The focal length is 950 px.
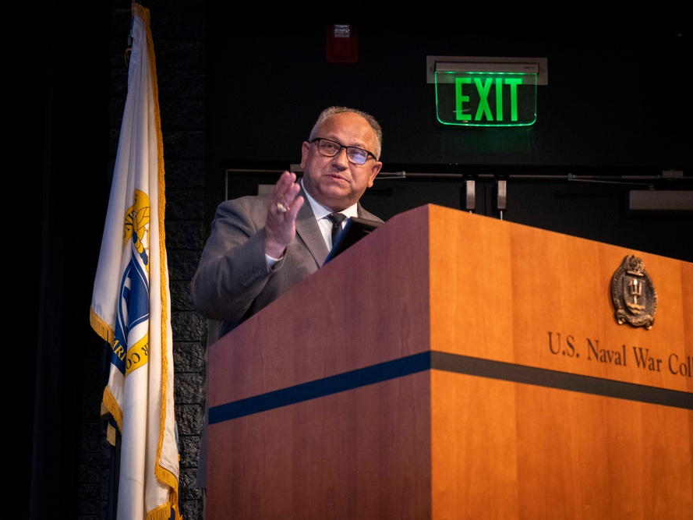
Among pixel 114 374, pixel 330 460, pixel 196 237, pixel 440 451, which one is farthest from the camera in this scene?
pixel 196 237

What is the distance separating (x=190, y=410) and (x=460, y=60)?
195cm

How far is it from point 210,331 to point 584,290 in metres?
2.28

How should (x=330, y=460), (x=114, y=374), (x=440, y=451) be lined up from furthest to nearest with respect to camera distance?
(x=114, y=374)
(x=330, y=460)
(x=440, y=451)

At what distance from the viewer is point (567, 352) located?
58.5 inches

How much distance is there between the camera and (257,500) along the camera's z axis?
1819 mm

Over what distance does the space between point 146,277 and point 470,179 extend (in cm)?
161

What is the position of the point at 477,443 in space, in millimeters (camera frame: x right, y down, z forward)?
(187, 263, 1357)

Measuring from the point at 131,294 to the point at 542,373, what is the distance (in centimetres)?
229

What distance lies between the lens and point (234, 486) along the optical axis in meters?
1.93

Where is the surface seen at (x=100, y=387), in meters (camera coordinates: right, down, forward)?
(-0.99, 0.51, 3.83)

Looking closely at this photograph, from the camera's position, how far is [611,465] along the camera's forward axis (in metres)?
1.49

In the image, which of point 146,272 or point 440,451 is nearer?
point 440,451

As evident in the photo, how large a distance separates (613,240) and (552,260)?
299cm

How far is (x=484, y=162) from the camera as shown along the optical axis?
4.29 meters

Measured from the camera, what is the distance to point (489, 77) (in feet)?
14.2

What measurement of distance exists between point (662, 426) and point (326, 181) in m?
1.25

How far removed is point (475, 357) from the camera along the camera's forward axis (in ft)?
4.52

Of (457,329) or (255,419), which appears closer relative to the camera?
(457,329)

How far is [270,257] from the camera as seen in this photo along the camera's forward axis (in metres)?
1.92

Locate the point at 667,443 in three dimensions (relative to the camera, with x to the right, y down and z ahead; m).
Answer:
(0.53, 0.30, 1.57)

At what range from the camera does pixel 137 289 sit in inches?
136

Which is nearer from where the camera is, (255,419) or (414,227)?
(414,227)
